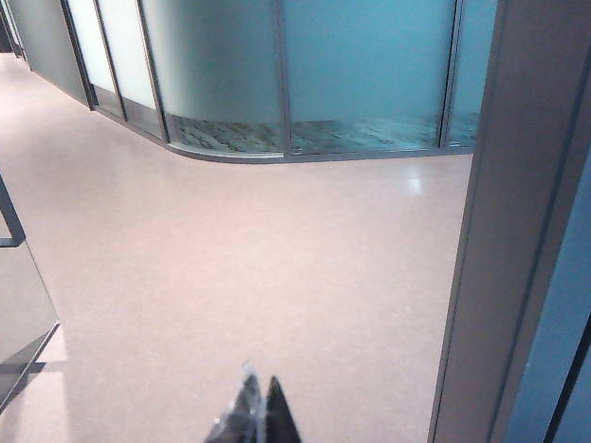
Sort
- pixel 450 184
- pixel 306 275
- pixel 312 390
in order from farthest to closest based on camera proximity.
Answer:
pixel 450 184, pixel 306 275, pixel 312 390

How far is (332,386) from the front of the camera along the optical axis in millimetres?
1185

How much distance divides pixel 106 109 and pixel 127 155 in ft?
3.034

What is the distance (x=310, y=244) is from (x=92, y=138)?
2179mm

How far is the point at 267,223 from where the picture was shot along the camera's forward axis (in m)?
1.995

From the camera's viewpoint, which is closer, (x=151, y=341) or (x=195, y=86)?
(x=151, y=341)

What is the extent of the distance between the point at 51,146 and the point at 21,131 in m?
0.568

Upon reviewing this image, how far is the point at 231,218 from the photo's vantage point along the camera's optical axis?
2.057 meters

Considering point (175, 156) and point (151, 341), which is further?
point (175, 156)

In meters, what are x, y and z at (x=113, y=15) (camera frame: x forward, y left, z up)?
(2.775, 1.158, 1.311)

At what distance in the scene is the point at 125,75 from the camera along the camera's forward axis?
3016mm

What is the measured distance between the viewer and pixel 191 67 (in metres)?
2.487

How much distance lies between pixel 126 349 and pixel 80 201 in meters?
1.238

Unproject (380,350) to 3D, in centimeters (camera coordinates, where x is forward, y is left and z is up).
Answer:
(129.1, -25.7, -38.8)

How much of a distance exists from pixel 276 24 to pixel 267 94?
37.2 centimetres

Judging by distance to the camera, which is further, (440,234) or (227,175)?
(227,175)

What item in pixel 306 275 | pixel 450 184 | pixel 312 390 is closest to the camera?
pixel 312 390

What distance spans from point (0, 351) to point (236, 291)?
0.713 m

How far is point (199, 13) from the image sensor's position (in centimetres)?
229.1

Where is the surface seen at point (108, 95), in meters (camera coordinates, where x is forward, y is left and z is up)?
(3.388, 1.451, 0.981)

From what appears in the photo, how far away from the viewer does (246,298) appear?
5.034ft

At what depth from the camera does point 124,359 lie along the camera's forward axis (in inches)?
51.59

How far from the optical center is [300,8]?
223.4 centimetres
